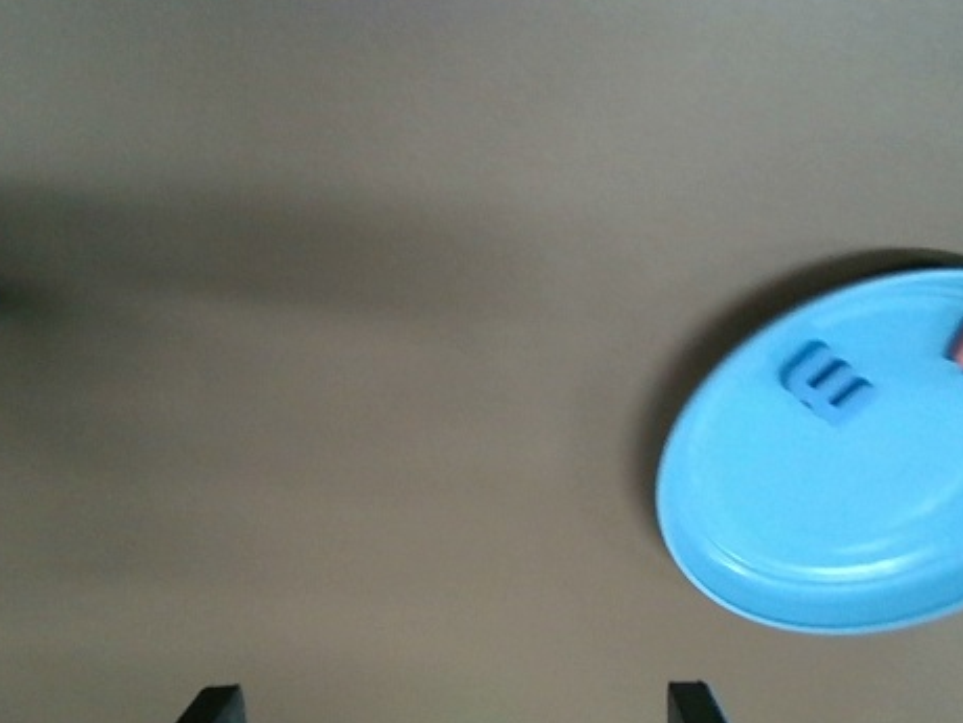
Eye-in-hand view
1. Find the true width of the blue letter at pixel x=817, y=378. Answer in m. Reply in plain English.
0.02 m or so.
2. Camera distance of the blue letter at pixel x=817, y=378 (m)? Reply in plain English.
About 0.34 m from the camera.
